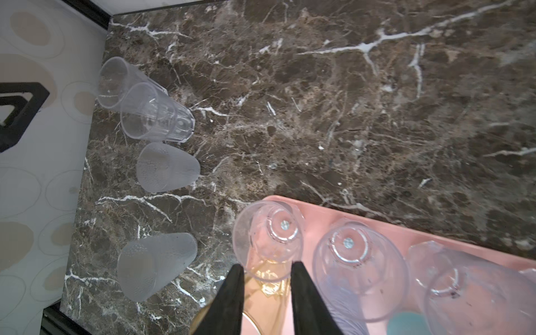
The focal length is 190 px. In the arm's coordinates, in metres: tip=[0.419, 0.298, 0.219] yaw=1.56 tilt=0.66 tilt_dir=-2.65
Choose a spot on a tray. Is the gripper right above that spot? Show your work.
Tray: at (319, 215)
Spot straight below the gripper: (312, 215)
Offset right in the picture ≈ 0.009 m
Offset up in the picture ≈ 0.000 m
Picture right, in the arm's axes = (cos(yaw), sin(yaw)) = (cos(1.56), sin(1.56)) = (0.011, 1.000)
Picture up, in the arm's axes = (-sin(yaw), cos(yaw)) = (-1.000, 0.011)
Move = offset right × picture right + offset up × picture up = 0.009 × (0.011, 1.000) + 0.000 × (-1.000, 0.011) = (0.000, 0.009) m
New position = tip + move = (0.419, 0.298) + (0.000, 0.009) = (0.419, 0.307) m
Distance to move = √(0.000² + 0.009²) = 0.009 m
Lined up (within 0.02 m)? 0.009 < 0.02, so yes
